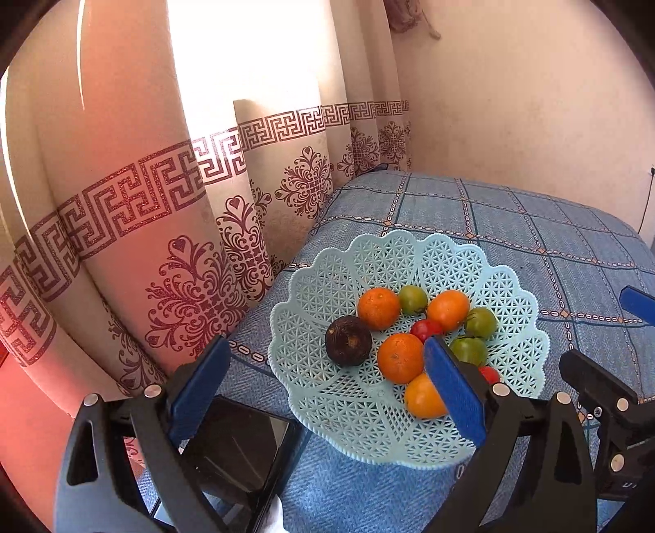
- Please tell me the depth of pixel [485, 207] as seen from the camera. (in centimeters) Format: JSON
- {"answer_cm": 38.5}
- Give the 3D distance separating pixel [485, 207] and pixel [294, 467]. (in centimeters) Format: JSON
- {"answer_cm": 47.4}
- Need depth of pixel [187, 272] from the camera. (in centimeters) Format: JSON
- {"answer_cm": 19.2}
- Compute the depth of pixel [294, 467] in camera coordinates. (in centimeters) Format: JSON
- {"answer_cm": 13.8}
- If I'm looking through this camera, how far away is pixel [213, 190]? (in centimeters) Format: JSON
- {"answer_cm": 22.8}
- How far is pixel [335, 136] away from pixel [234, 219]? (in centimeters) Format: JSON
- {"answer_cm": 35.9}
- Would pixel [234, 219] be farther from the viewpoint than pixel [335, 136]? Format: JSON
- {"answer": false}
- Tell me the distance from the viewpoint to pixel [420, 349]. (in centimeters) Format: JSON
- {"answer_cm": 17.0}
